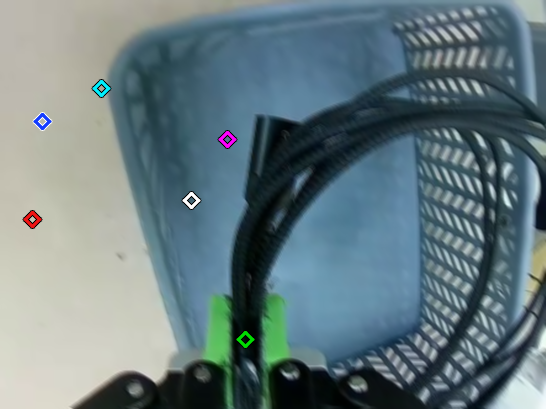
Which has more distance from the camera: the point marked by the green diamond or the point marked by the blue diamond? The point marked by the blue diamond
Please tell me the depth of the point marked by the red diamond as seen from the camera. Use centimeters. Around 28.5 centimetres
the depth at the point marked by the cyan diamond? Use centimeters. Around 27.5 centimetres
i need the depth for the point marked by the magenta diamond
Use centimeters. Around 30.8 centimetres
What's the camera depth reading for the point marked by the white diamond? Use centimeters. Around 31.3 centimetres
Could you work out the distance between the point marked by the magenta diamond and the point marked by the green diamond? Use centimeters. Around 19.5 centimetres
